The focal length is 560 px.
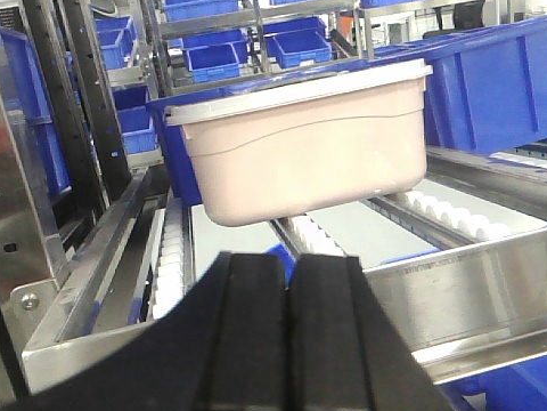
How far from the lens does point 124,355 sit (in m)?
0.078

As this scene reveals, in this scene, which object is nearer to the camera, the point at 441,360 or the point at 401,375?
the point at 401,375

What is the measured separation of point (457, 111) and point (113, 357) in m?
0.778

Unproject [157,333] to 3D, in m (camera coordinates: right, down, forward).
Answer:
(-0.017, 0.019, 0.085)

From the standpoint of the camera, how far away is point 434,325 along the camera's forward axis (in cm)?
40.6

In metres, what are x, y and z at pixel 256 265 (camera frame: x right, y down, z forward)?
(-0.003, 0.012, 0.111)

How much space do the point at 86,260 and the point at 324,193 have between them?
0.910 ft

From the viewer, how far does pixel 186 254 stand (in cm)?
57.4

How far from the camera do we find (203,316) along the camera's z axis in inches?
3.55

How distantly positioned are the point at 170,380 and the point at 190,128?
1.836 feet

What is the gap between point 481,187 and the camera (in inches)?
25.04

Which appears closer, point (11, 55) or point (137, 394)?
point (137, 394)

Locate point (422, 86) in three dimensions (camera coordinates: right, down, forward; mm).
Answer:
(175, -140, 657)

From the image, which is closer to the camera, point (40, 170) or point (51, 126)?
point (40, 170)

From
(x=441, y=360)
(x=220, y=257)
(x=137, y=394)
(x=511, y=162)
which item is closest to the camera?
(x=137, y=394)

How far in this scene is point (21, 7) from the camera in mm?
939

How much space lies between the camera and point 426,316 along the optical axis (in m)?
0.404

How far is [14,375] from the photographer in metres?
0.467

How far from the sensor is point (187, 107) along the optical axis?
58.4 cm

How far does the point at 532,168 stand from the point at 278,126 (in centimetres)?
26.8

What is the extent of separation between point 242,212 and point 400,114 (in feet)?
0.714

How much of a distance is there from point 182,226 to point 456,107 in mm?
413

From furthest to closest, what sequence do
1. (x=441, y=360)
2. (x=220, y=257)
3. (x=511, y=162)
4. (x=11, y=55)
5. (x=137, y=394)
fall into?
(x=11, y=55) > (x=511, y=162) > (x=441, y=360) > (x=220, y=257) > (x=137, y=394)
